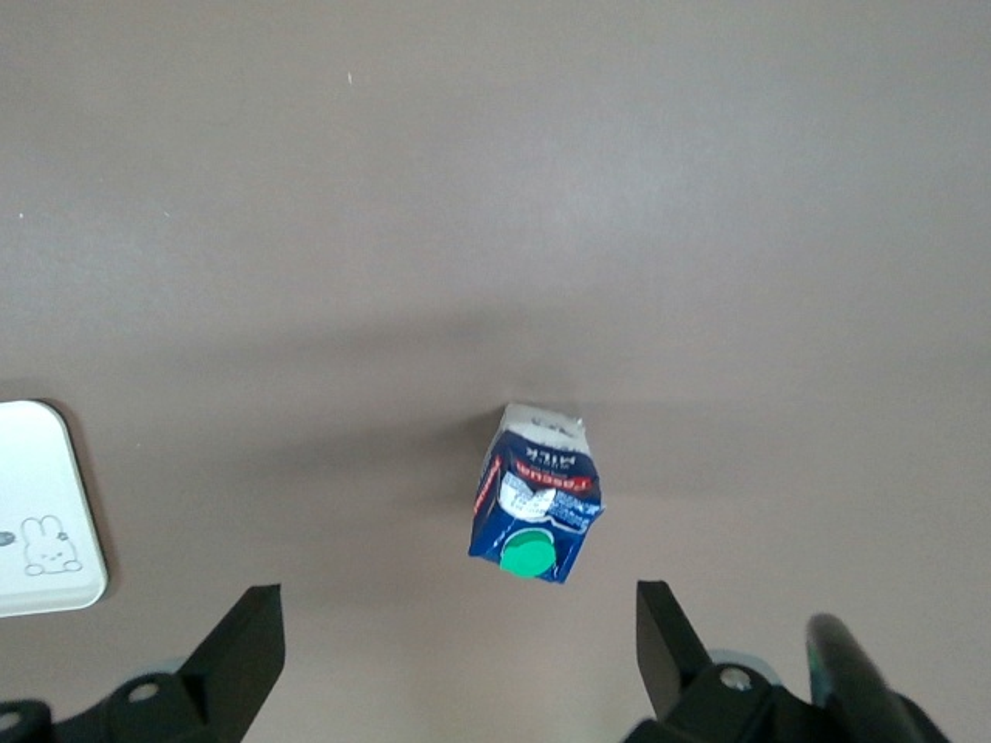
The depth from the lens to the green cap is 38 cm.
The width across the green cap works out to 3 cm.
